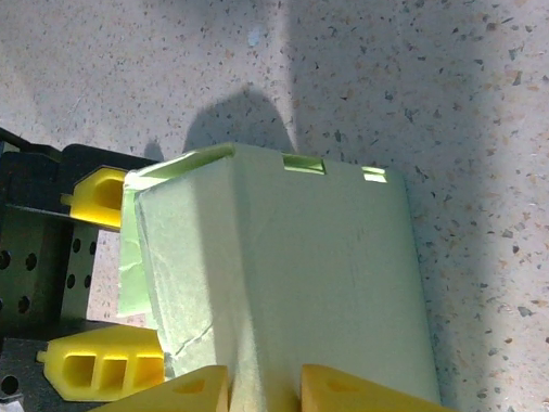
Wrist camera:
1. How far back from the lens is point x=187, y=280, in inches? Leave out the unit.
3.7
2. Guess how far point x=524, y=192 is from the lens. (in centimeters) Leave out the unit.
14.5
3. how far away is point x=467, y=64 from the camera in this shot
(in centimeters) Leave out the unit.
15.6
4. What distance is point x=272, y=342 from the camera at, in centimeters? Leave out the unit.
8.7
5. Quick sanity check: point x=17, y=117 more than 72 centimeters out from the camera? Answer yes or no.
No.
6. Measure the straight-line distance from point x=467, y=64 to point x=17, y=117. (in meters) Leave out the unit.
0.400
